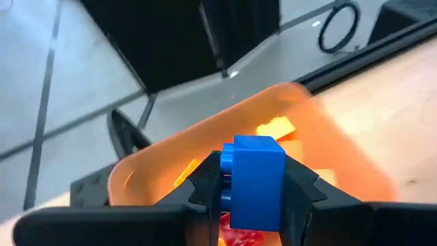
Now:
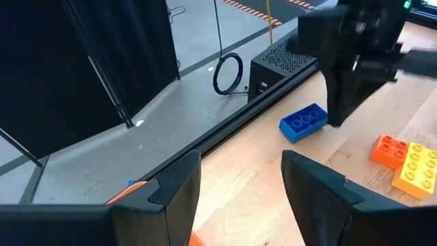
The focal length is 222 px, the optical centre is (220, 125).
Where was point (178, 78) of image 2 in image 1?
[278, 33]
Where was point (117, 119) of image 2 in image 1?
[215, 67]
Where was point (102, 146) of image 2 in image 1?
[199, 91]
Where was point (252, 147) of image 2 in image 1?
[402, 81]
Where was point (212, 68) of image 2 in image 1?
[319, 22]
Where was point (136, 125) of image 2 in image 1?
[231, 76]
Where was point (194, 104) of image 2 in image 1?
[291, 61]
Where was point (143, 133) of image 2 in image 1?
[238, 84]
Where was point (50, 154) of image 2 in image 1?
[158, 91]
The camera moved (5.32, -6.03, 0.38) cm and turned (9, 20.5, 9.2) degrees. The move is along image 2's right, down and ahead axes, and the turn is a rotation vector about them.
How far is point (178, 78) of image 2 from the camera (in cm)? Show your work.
Same point in image 1: (278, 33)
Lens distortion: small
Without the rotation = (278, 33) rotated by (-9, -20.5, -9.2) degrees = (185, 72)
Disparity in x = 185 - 178 = 7 px, too small to triangulate
Estimated depth ≈ 166.0 cm
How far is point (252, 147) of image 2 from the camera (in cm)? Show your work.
Same point in image 1: (402, 81)
Lens distortion: small
Without the rotation = (402, 81) rotated by (-9, -20.5, -9.2) degrees = (289, 104)
Disparity in y = 104 - 147 = -43 px
Pixels from centre = 104 - 125 = -21 px
Depth = (focal length * move down - pixels from centre * move ahead) / disparity = (222 * (-6.03) - (-21) * 0.38) / (-43) = (-1338.66 - (-7.98)) / (-43) = -1330.68 / (-43) = 30.9 cm
